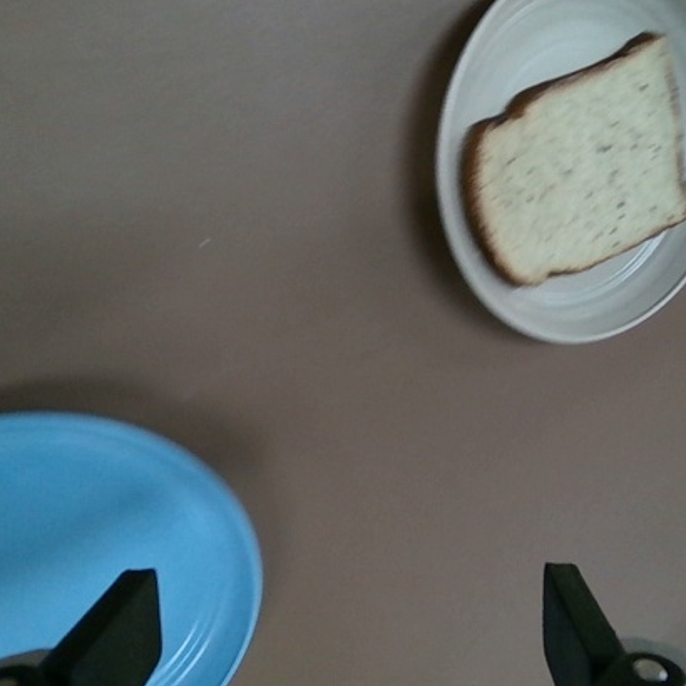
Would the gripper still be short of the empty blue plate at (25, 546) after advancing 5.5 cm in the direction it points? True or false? true
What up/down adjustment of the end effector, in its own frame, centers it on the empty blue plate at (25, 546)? 4.1 cm down
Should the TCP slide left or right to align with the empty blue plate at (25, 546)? left
